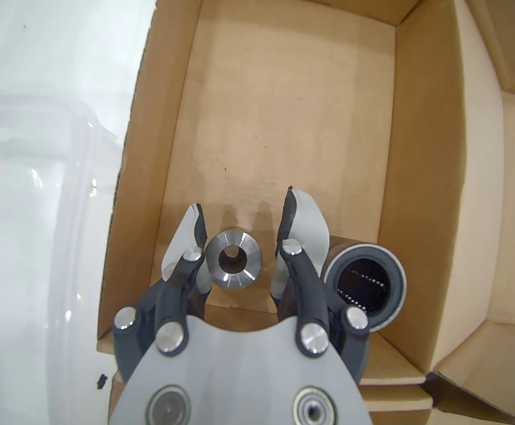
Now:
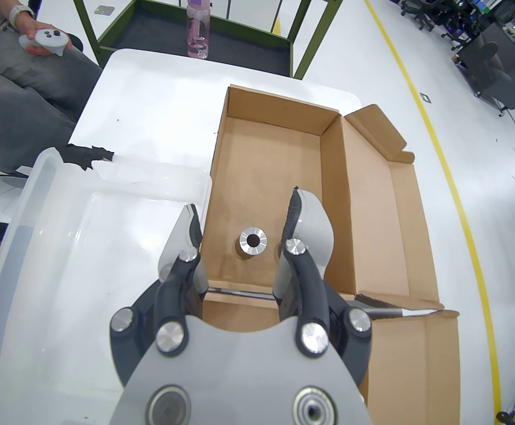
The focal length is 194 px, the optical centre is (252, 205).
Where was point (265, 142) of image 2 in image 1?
[282, 35]
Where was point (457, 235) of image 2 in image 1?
out of view
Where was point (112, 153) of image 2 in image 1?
out of view
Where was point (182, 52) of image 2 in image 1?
out of view
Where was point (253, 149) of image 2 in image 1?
[256, 52]
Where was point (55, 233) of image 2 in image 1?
out of view
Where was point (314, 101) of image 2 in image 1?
out of view
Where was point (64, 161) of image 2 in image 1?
out of view
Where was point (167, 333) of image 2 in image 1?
on the gripper
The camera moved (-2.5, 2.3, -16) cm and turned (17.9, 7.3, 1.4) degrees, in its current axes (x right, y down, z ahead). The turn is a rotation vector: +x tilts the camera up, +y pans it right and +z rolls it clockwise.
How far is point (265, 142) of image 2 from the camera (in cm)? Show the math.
In image 1: (282, 35)
Lens distortion: too large to triangulate
Estimated depth ≈ 38.1 cm
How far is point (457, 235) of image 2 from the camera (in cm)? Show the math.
In image 1: out of view, so can't triangulate
Estimated depth ≈ 123.9 cm
